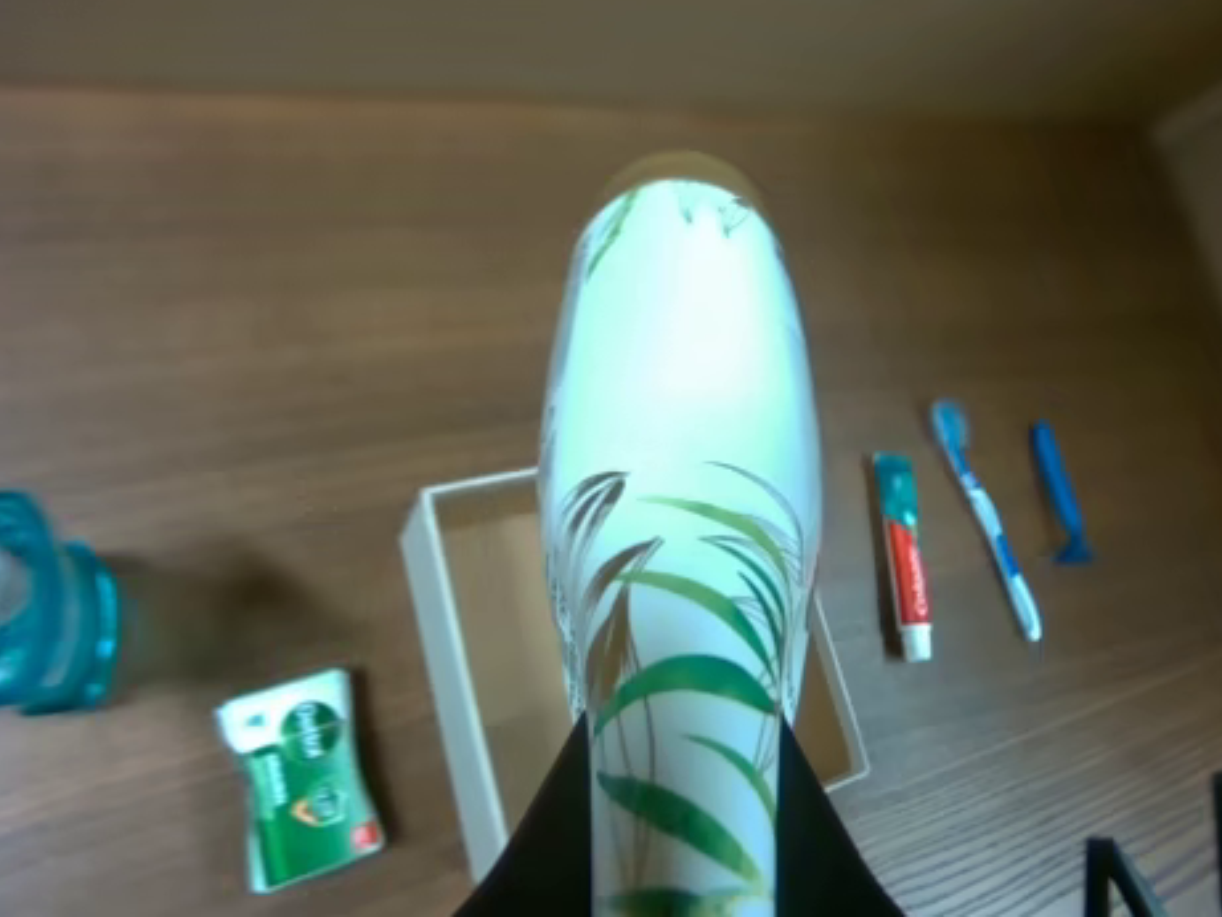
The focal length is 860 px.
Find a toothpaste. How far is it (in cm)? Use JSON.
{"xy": [897, 494], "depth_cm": 60.6}
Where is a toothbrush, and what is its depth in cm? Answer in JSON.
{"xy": [950, 425], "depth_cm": 64.8}
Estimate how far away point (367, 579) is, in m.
0.463
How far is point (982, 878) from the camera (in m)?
0.553
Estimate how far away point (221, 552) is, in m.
0.440
